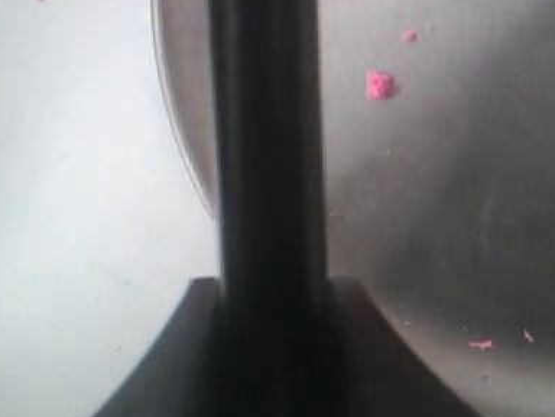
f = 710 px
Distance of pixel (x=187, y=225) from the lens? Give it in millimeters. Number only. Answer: 245
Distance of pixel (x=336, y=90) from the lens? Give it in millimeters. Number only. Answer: 224
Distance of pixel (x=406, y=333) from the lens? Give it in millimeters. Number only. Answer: 219
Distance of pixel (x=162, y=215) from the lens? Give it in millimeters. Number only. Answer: 248
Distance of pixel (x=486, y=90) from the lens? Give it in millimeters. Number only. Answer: 209
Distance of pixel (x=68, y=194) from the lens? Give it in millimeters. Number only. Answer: 261
